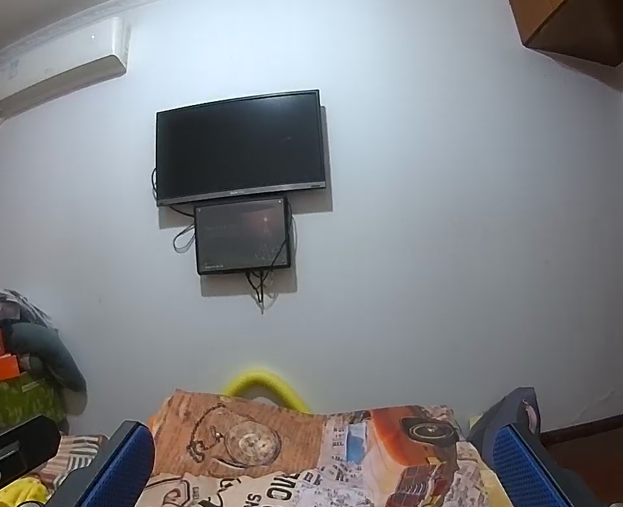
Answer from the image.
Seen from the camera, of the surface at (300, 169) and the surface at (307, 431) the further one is the surface at (300, 169).
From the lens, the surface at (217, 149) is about 163 cm away.
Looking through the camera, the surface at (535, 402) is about 137 cm away.
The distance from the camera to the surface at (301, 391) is 165 cm.
